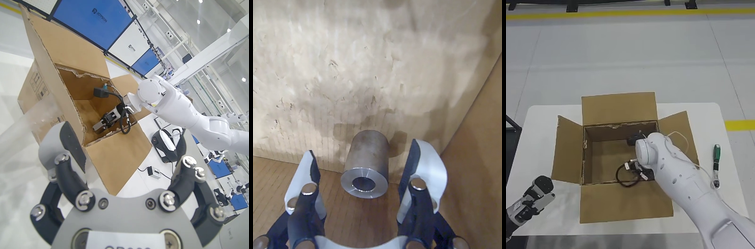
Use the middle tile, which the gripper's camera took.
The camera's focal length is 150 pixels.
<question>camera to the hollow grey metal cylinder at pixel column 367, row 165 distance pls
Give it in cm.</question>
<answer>11.8 cm</answer>
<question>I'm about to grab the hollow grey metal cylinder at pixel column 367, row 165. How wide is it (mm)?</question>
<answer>37 mm</answer>
